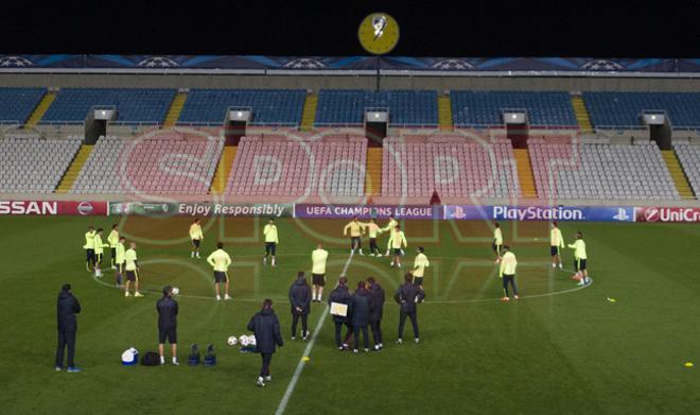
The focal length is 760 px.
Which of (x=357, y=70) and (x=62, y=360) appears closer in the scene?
(x=62, y=360)

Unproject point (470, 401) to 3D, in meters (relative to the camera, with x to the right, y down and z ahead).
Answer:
(2.23, 3.60, 14.08)

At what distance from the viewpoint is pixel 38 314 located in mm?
21016

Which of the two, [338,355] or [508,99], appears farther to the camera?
[508,99]

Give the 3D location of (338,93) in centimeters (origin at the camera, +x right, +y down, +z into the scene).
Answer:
(-102, -1035, 6912)

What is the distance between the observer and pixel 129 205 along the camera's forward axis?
51.2m

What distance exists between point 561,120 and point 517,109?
3892mm

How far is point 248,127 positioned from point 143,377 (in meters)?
51.0

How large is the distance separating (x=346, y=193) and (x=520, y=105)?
2012cm

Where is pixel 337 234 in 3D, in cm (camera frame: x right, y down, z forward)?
(-68, 147, 4206)

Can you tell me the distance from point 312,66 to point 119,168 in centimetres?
2001

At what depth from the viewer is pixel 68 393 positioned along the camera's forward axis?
1436 cm

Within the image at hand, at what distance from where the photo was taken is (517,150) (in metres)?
62.6

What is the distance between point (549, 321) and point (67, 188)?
45.0 metres

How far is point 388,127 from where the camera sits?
64125 mm

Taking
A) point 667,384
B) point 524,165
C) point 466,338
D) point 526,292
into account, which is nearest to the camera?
point 667,384

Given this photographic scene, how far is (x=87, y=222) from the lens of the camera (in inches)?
1827

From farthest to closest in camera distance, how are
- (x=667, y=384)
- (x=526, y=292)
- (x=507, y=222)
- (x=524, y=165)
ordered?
1. (x=524, y=165)
2. (x=507, y=222)
3. (x=526, y=292)
4. (x=667, y=384)

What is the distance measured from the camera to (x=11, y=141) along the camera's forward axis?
204ft

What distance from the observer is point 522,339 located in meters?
18.8

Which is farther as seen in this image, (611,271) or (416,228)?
(416,228)

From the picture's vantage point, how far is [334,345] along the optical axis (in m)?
18.1

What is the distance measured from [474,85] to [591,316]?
5024cm
